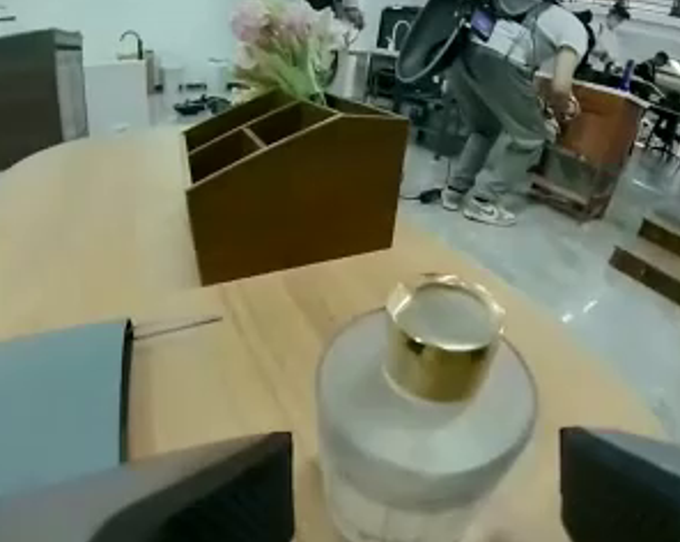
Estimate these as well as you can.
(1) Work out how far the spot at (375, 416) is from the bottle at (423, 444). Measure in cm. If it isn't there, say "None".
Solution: 1.4 cm
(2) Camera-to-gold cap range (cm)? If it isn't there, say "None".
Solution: 7.8 cm
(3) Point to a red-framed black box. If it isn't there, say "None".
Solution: None
